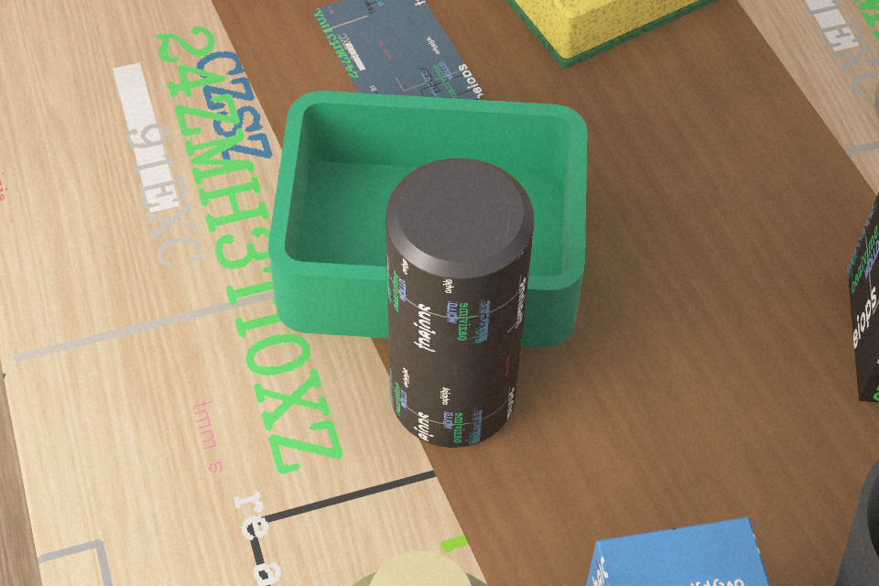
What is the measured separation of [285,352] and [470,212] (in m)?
0.156

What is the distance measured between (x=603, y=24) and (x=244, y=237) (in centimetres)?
20.1

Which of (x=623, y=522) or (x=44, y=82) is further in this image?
(x=44, y=82)

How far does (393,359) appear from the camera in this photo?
2.078ft

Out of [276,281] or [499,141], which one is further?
[499,141]

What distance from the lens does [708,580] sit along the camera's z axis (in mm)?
552

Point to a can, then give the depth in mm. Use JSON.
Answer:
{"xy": [456, 298], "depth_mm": 566}

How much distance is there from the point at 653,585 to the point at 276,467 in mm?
181

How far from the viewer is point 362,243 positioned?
0.718 metres

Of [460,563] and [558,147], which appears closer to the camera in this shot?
[460,563]

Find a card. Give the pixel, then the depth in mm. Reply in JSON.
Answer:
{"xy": [396, 48], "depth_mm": 784}

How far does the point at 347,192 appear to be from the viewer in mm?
733

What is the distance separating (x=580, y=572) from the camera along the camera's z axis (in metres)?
0.636

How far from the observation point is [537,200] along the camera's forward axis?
2.402ft

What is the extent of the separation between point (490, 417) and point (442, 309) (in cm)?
8.9

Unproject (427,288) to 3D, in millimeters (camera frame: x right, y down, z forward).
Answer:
(-4, -1, 566)

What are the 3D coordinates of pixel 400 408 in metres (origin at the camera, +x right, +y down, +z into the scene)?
(-0.016, 0.048, 0.657)

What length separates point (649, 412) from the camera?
2.218ft

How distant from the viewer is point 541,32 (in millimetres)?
782
